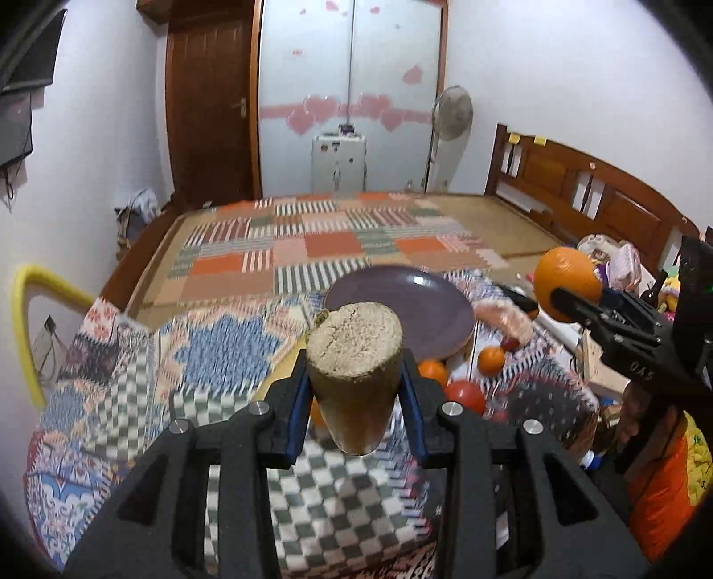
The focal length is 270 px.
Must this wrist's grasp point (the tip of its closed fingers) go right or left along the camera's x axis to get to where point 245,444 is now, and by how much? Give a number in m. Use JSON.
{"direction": "left", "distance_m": 0.029}

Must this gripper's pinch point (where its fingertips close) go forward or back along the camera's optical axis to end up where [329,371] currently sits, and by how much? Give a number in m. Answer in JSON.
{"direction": "back", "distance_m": 0.048}

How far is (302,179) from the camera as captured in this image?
205.9 cm

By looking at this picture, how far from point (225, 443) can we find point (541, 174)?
170.6 centimetres

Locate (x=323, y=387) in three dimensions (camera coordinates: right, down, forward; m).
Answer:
(-0.011, 0.034, 0.088)

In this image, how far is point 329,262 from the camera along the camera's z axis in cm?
82.6

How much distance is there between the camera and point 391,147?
6.819ft

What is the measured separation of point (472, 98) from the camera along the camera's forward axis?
156.1 centimetres

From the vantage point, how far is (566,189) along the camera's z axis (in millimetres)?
1059

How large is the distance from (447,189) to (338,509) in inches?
94.18

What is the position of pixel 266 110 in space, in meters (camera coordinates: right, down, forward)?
(-0.681, -1.324, 1.657)

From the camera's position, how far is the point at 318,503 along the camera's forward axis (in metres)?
0.168

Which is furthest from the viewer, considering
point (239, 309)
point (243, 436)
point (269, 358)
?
point (239, 309)

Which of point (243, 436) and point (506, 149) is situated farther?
point (506, 149)

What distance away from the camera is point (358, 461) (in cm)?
20.4

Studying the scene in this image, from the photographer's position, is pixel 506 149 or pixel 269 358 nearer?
pixel 269 358

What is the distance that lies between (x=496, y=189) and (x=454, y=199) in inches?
16.67

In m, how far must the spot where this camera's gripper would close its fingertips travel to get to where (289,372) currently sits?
0.139

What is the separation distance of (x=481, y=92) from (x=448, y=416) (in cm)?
218.3

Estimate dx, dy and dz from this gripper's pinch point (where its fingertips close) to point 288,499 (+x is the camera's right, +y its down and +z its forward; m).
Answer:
(-0.056, 0.138, 0.038)

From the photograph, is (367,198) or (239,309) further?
(367,198)

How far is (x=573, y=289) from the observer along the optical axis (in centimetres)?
16.0

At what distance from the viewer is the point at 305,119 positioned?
178.3cm

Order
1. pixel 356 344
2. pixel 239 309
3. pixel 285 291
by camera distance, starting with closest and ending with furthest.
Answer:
1. pixel 356 344
2. pixel 239 309
3. pixel 285 291

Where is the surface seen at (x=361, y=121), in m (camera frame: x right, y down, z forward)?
(0.031, -1.314, 1.896)

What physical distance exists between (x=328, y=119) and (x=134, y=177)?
5.334ft

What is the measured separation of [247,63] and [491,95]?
210.1 cm
